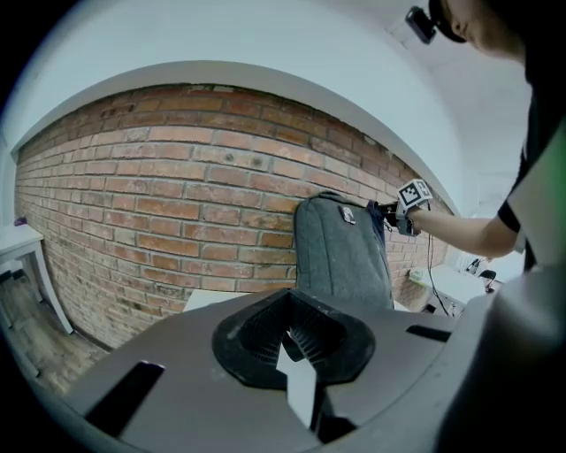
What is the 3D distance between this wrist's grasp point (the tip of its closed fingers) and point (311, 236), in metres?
0.193

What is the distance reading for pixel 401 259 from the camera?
668 mm

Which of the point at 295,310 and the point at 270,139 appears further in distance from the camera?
the point at 270,139

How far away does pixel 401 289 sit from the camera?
2.460 ft

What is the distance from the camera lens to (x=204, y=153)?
335 millimetres

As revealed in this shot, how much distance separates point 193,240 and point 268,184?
293 mm

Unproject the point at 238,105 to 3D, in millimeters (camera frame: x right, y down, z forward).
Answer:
(-149, -386, 330)

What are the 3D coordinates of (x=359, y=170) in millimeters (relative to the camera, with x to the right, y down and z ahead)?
(309, -226, 484)

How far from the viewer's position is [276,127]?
376mm

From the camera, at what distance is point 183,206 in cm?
34.2

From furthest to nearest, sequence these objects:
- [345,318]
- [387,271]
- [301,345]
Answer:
[387,271] → [301,345] → [345,318]

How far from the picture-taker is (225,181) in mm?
367

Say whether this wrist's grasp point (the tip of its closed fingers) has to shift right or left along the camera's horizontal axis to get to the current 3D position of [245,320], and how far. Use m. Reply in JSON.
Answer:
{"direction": "left", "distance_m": 0.029}

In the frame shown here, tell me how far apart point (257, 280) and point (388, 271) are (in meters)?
0.405

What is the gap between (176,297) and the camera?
14.46 inches

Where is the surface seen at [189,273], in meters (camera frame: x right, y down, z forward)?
(-0.315, 0.163, 0.373)

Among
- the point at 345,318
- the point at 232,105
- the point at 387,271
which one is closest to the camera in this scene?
the point at 345,318

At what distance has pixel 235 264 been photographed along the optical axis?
41.1cm

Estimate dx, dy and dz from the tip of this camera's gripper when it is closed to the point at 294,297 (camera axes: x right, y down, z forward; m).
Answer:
(-0.001, 0.003, -0.014)

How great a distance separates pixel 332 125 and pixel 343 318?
0.583 metres

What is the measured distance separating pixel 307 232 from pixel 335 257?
84mm

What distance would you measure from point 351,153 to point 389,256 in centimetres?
58.4

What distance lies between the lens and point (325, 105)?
1.084ft

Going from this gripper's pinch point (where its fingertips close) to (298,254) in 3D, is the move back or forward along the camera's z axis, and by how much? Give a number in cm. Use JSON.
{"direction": "forward", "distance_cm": 18.5}

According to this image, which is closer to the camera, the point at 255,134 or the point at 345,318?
the point at 345,318

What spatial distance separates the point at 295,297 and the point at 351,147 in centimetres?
58.1

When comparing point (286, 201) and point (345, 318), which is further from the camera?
point (286, 201)
